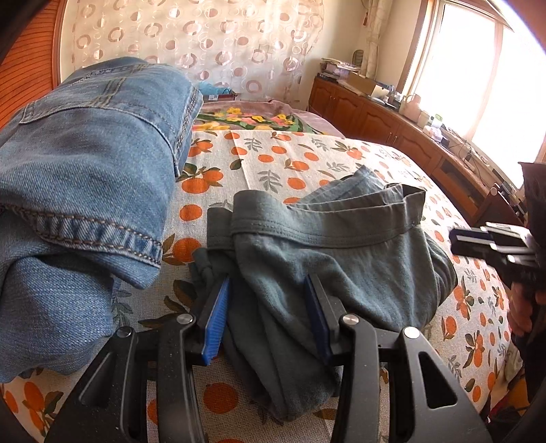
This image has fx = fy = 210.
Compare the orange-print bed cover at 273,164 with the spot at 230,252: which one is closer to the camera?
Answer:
The spot at 230,252.
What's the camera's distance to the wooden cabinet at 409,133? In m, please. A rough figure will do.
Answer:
Around 1.09 m.
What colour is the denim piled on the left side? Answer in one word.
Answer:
Blue
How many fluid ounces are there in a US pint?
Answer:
16 fluid ounces
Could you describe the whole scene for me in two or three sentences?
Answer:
Crumpled clothes, including a pile of denim and a grey garment, lie on a bed with a printed cover. Black gripper parts reach in from the bottom, and someone's hand can be seen at the right edge. Behind the bed are a patterned curtain, a wooden cabinet with things on top, and a bright window.
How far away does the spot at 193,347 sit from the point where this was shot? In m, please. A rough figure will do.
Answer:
Around 0.07 m.
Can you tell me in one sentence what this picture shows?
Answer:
A gripper is positioned over a bed with crumpled clothes lying on a patterned cover.
